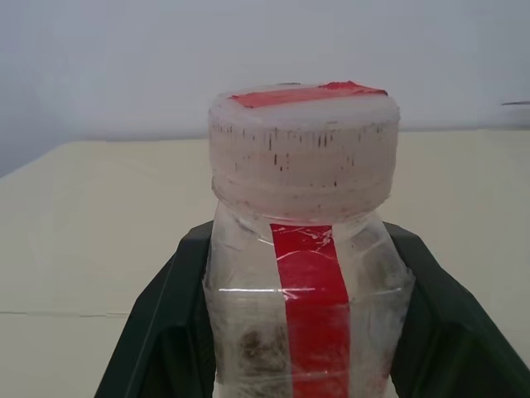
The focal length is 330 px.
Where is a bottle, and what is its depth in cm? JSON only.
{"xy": [310, 283], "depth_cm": 5.9}
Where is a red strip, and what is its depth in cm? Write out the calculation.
Position in the image: (317, 306)
Endpoints: (287, 314), (349, 306)
Span in the image = sqrt((349 - 287)^2 + (314 - 306)^2) = 63 px
Real span: about 1.1 cm
Depth = focal length * real span / span in the image = 330 * 1.1 / 63 = 5.8 cm
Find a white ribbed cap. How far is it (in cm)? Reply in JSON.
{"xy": [302, 153], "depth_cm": 5.5}
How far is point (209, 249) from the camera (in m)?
0.072
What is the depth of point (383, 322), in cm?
6.3
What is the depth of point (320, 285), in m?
0.059
